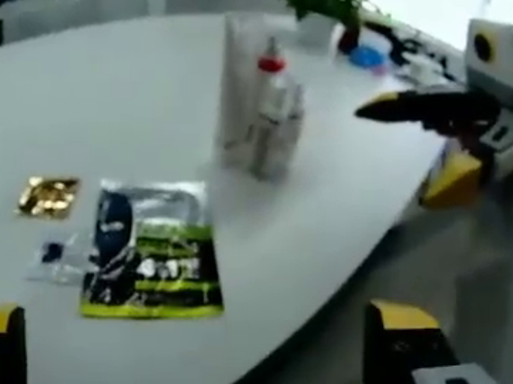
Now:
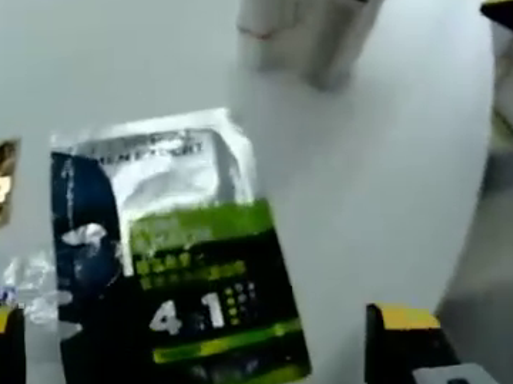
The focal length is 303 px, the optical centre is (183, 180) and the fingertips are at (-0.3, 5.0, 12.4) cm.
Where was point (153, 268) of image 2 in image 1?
[145, 244]
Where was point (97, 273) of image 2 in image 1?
[115, 243]
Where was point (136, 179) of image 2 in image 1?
[145, 207]
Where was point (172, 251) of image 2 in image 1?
[157, 239]
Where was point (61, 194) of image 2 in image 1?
[103, 207]
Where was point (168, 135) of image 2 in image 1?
[167, 192]
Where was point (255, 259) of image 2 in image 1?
[200, 250]
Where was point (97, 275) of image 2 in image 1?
[115, 244]
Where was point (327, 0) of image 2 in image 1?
[259, 124]
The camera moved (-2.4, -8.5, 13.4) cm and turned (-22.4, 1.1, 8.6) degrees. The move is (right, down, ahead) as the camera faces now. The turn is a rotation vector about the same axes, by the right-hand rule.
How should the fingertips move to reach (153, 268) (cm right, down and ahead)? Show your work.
Match in image 1: (145, 244)
Lens distortion: small
Corrected for the turn = (145, 244) rotated by (22.4, -1.1, -8.6) degrees = (140, 130)
Shift in y = 130 - 268 = -138 px
Pixels from centre = 130 - 180 = -50 px
Depth = (focal length · move down - pixels from centre · move ahead) / shift = (303 · (-8.5) - (-50) · 13.4) / (-138) = (-2575.5 - (-670)) / (-138) = -1905.5 / (-138) = 13.8 cm
Right of the camera = (x - centre x) · depth / focal length = (153 - 183) · 13.8 / 303 = -1.4 cm
Down from the camera = (y - centre y) · depth / focal length = (268 - 180) · 13.8 / 303 = 4.0 cm
From the fingertips = (right, down, depth) - fingertips = (-1.4, 4.0, 13.8) - (-0.3, 5.0, 12.4) = (-1.1, -1.0, 1.4) cm
Would the fingertips close on that exact spot? maybe
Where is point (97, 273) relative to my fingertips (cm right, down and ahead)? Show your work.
Match in image 1: (115, 243)
Lens distortion: small
Corrected for the turn = (115, 243) rotated by (22.4, -1.1, -8.6) degrees = (111, 133)
Shift in y = 133 - 273 = -140 px
Pixels from centre = 133 - 180 = -47 px
Depth = (focal length · move down - pixels from centre · move ahead) / shift = (303 · (-8.5) - (-47) · 13.4) / (-140) = (-2575.5 - (-629.8)) / (-140) = -1945.7 / (-140) = 13.9 cm
Right of the camera ≈ -4.2 cm
Down from the camera ≈ 4.6 cm
From the fingertips = (right, down, depth) - fingertips = (-4.2, 4.6, 13.9) - (-0.3, 5.0, 12.4) = (-3.9, -0.4, 1.5) cm
Would the fingertips close on that exact spot? maybe
